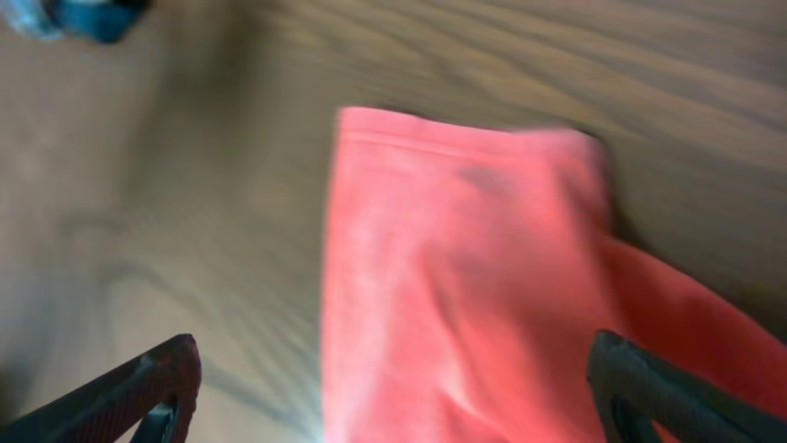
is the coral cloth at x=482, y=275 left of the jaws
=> no
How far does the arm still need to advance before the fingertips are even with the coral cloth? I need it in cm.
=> Roughly 6.9 cm.
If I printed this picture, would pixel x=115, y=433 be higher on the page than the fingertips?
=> No.
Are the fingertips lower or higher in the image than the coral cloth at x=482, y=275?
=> Lower.
